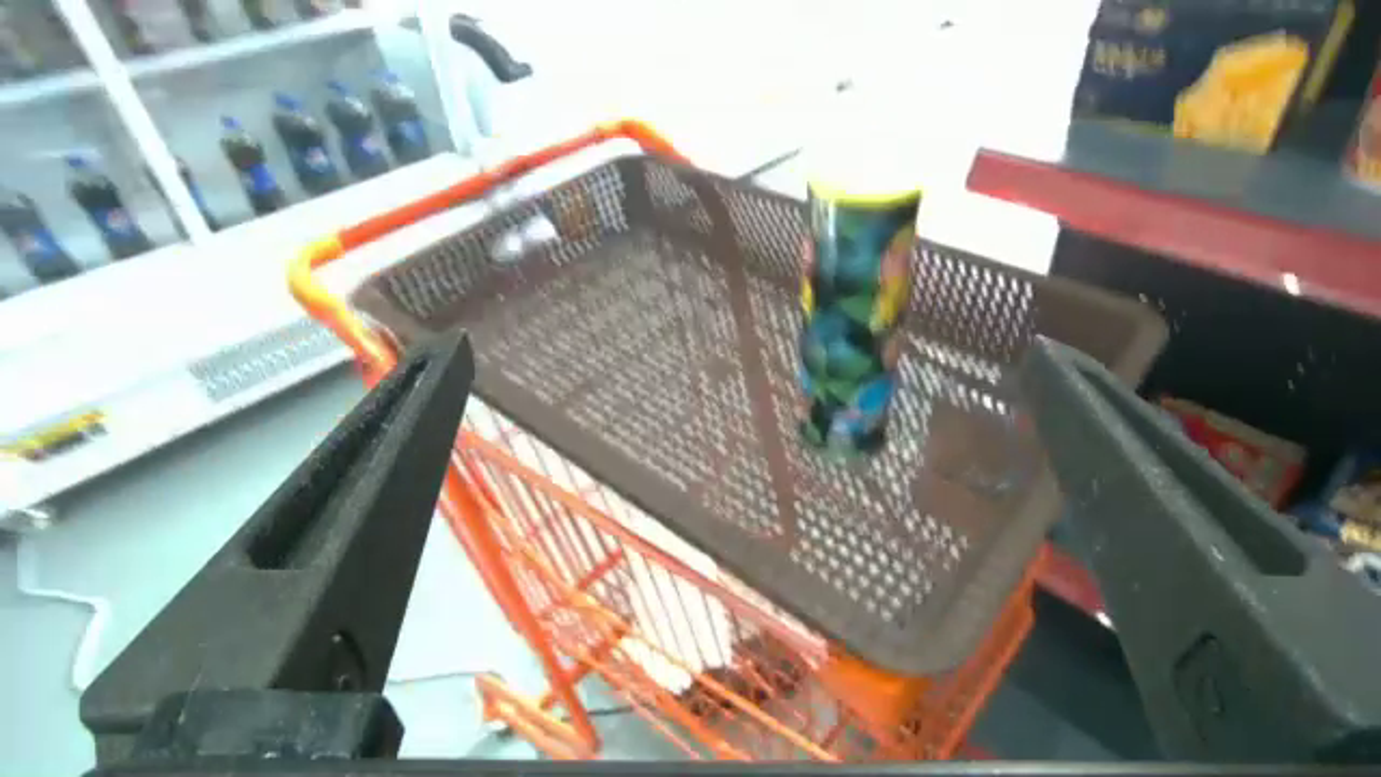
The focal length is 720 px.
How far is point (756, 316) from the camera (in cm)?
64.2
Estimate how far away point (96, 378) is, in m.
1.52
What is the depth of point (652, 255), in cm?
71.3
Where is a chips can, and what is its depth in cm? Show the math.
Location: (851, 314)
Opposite edges: (804, 317), (896, 323)
Span in pixels = sqrt((896 - 804)^2 + (323 - 317)^2) = 92 px
Physical span ≈ 5.6 cm
Depth = focal length * physical span / span in pixels = 720 * 5.6 / 92 = 43.8 cm
